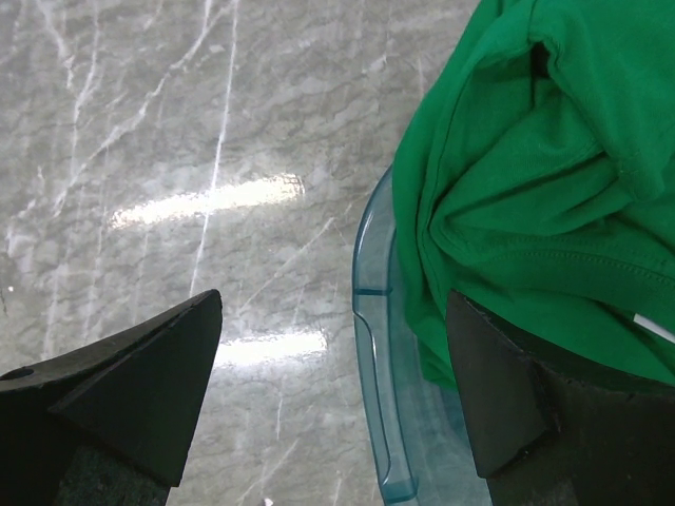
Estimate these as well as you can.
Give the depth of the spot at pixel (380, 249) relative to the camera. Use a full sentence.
The camera sees the spot at pixel (380, 249) at a depth of 7.3 inches.
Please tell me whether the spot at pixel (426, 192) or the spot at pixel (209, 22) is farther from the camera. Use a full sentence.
Ranking the spot at pixel (426, 192) and the spot at pixel (209, 22) by depth, the farther comes out as the spot at pixel (209, 22).
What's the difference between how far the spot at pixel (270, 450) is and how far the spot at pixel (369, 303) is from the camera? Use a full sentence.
With the spot at pixel (369, 303) set to zero depth, the spot at pixel (270, 450) sits at 4.1 inches.
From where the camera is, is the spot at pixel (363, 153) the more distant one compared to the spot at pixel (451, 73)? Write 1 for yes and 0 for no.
1
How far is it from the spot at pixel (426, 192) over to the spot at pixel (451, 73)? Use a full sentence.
The spot at pixel (426, 192) and the spot at pixel (451, 73) sit about 1.8 inches from each other.
